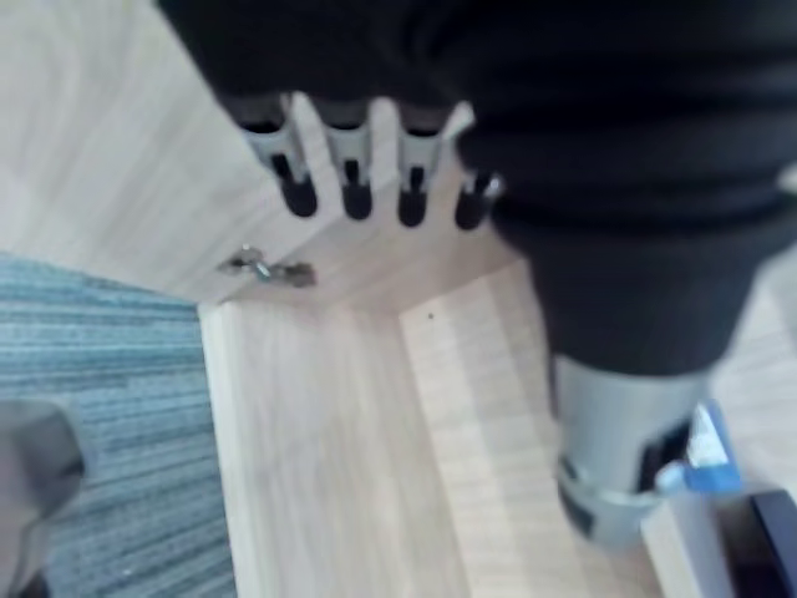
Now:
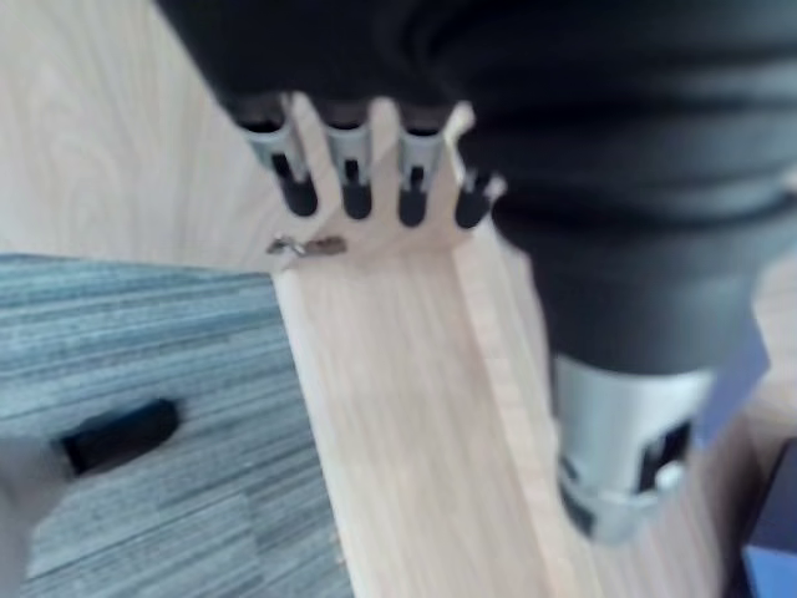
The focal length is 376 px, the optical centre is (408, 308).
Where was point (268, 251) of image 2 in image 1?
[221, 268]
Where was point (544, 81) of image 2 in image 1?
on the gripper
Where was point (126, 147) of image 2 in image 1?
[133, 46]
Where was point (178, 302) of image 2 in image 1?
[64, 325]
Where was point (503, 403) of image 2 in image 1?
[450, 481]
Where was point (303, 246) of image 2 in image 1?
[268, 268]
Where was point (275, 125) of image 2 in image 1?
on the gripper
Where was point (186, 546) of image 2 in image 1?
out of view
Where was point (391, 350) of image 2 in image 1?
[339, 412]
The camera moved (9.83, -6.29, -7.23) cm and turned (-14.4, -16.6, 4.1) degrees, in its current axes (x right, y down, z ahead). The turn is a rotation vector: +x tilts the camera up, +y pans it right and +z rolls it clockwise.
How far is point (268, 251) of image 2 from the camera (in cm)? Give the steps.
Same point in image 1: (221, 268)
Lens distortion: small
Corrected for the turn = (221, 268) rotated by (14.4, 16.6, -4.1) degrees = (331, 185)
Disparity in y = 185 - 251 = -66 px
Pixels from centre = 185 - 308 = -123 px
Depth = (focal length * move down - pixels from centre * move ahead) / disparity = (376 * (-6.29) - (-123) * (-7.23)) / (-66) = (-2365.04 - 889.29) / (-66) = -3254.33 / (-66) = 49.3 cm
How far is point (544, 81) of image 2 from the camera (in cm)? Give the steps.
Same point in image 1: it moves with the camera, so can't triangulate
Estimated depth ~ 4.5 cm
